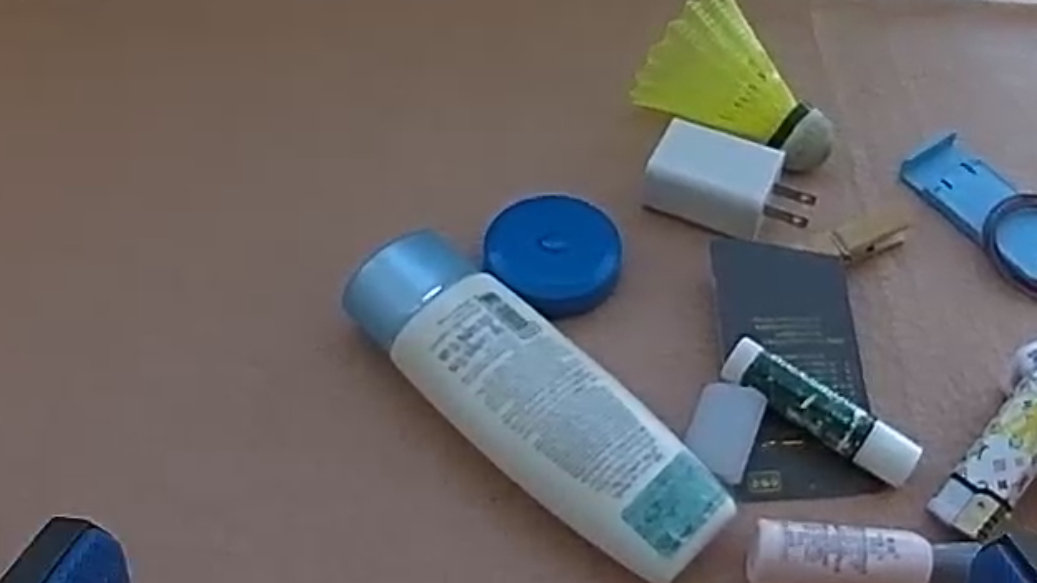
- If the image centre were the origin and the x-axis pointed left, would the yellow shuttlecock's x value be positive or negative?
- Negative
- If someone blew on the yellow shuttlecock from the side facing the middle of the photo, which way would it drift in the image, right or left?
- Right
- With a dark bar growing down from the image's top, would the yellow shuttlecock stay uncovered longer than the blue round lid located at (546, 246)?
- No
